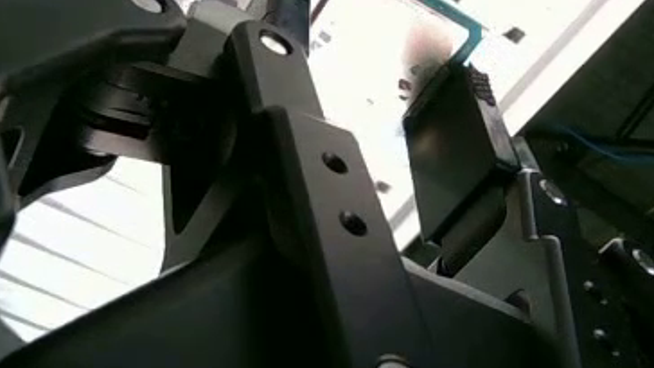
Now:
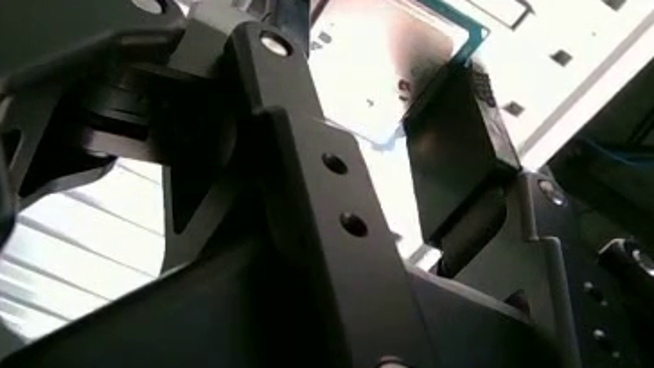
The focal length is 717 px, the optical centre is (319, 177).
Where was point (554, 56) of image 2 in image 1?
[507, 33]
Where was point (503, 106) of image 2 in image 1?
hidden
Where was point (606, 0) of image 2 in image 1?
out of view
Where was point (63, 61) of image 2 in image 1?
on the gripper
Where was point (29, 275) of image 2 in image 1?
out of view
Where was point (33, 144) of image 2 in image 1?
on the gripper
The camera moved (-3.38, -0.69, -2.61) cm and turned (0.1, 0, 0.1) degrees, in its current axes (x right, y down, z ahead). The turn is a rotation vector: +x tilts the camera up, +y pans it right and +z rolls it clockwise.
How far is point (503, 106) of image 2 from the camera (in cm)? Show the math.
In image 1: hidden, so can't triangulate
Depth by eye ≈ 41.9 cm
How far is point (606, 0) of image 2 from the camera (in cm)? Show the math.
In image 1: out of view, so can't triangulate
Depth by eye ≈ 37.5 cm
